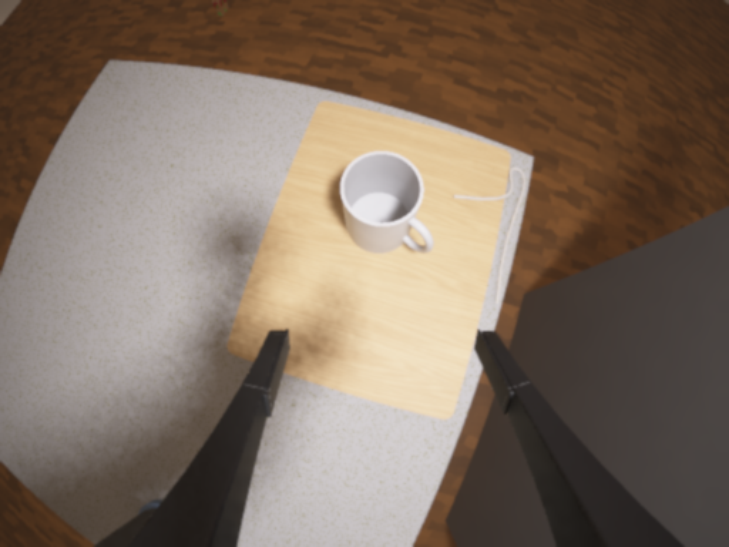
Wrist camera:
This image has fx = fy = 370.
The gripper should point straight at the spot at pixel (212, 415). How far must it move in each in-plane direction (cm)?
left 20.9, down 27.0

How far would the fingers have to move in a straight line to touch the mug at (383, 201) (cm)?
38.4

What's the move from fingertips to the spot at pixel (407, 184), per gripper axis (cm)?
right 4.9, up 1.0, forward 32.7

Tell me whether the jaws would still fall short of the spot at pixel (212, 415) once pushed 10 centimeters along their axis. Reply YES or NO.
YES

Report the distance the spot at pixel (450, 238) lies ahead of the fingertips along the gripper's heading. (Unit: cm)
35.6

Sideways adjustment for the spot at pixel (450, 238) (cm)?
right 11.4

